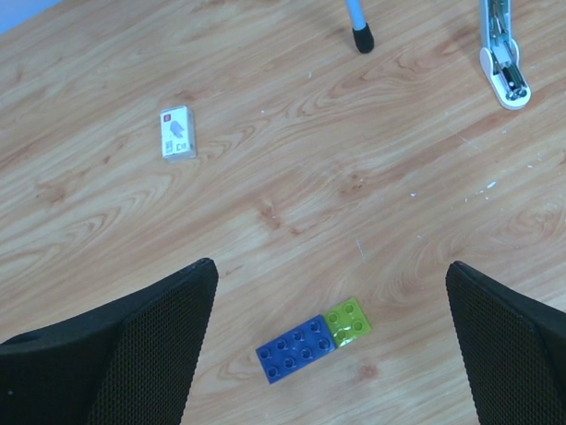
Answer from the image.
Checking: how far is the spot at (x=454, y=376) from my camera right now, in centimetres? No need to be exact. 31cm
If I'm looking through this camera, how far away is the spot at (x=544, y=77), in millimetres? 352mm
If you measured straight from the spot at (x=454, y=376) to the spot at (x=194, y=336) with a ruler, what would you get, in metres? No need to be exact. 0.26m
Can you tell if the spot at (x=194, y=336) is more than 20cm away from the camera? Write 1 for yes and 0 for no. 0
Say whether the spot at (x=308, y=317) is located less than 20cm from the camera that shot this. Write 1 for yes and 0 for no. 0
